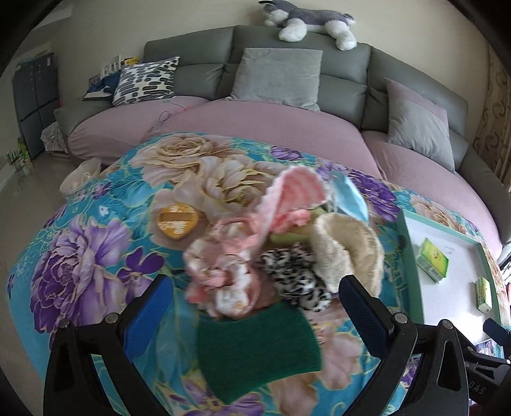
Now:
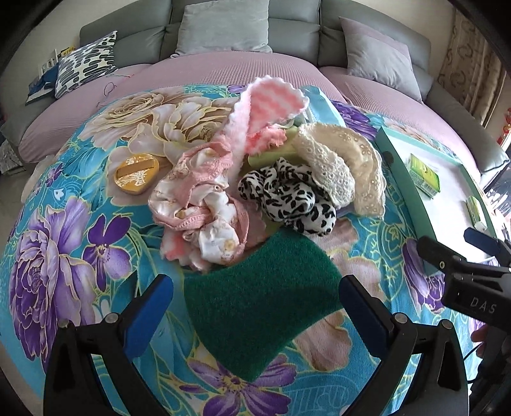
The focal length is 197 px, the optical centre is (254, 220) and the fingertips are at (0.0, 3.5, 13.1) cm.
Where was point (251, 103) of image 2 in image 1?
[284, 186]
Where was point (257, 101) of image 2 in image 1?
[290, 182]
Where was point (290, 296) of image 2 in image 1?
[274, 352]
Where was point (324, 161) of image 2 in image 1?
[328, 255]
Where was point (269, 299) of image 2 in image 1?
[258, 350]
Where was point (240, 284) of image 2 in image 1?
[239, 335]
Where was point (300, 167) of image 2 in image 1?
[308, 256]
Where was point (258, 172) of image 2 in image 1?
[276, 251]
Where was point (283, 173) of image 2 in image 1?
[294, 258]
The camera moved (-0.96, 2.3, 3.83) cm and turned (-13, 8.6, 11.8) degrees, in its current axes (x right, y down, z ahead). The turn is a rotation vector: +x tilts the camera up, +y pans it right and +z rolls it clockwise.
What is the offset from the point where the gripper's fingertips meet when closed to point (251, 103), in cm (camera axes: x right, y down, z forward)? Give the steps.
Same point in image 1: (284, 186)
Lens distortion: too large to triangulate
Depth by eye ≈ 15.5 cm
Right of the camera ≈ -0.3 cm
Down from the camera ≈ -10.5 cm
Offset = (right, down, depth) - fingertips = (-0.3, -10.5, 15.5) - (0.0, 3.5, 13.1) = (-0.3, -14.0, 2.4) cm
Between the fingers? no
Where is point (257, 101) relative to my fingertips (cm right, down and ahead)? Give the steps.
Same point in image 1: (290, 182)
Lens distortion: too large to triangulate
Depth by eye ≈ 15.6 cm
Right of the camera ≈ 0.3 cm
Down from the camera ≈ -10.9 cm
Offset = (right, down, depth) - fingertips = (0.3, -10.9, 15.6) - (0.0, 3.5, 13.1) = (0.3, -14.4, 2.5) cm
Between the fingers? no
